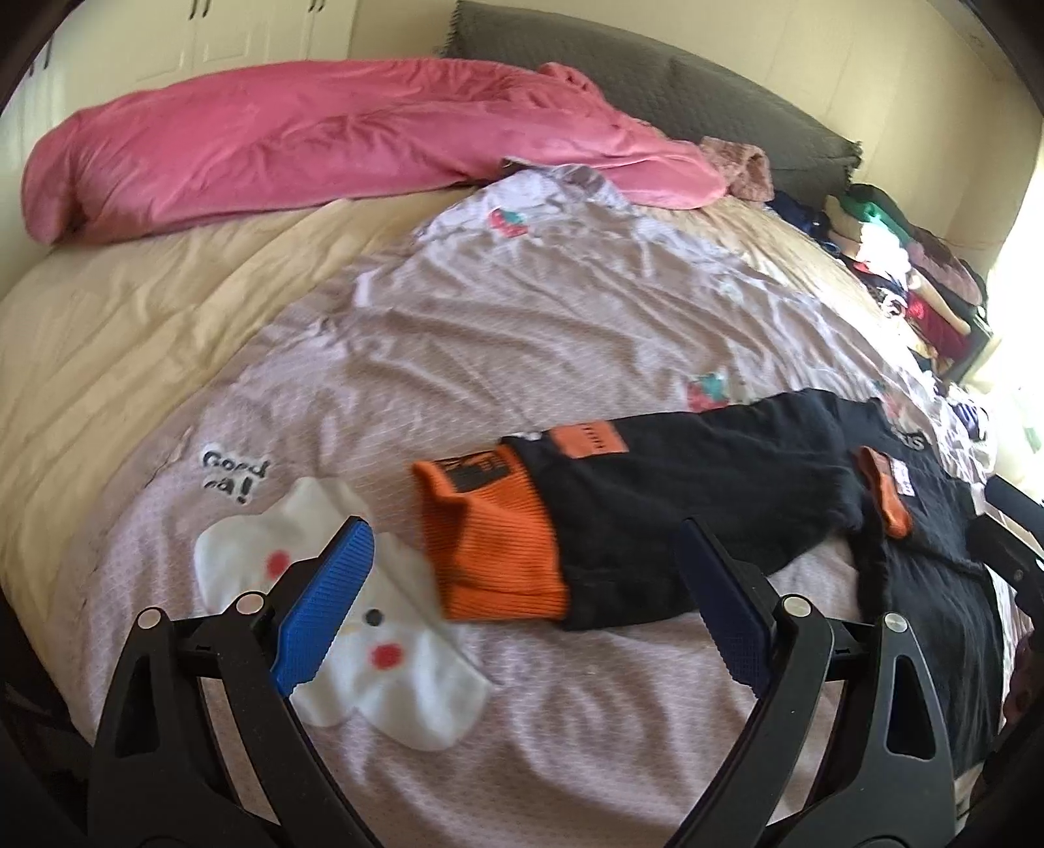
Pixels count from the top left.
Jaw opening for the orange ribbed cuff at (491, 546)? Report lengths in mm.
Around 56 millimeters across.
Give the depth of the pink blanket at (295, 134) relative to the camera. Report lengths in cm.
42.5 centimeters, roughly.
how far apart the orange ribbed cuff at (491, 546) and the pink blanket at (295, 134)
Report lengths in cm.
About 64.3 centimeters apart.
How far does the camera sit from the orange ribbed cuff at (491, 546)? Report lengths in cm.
Around 15.3 centimeters.
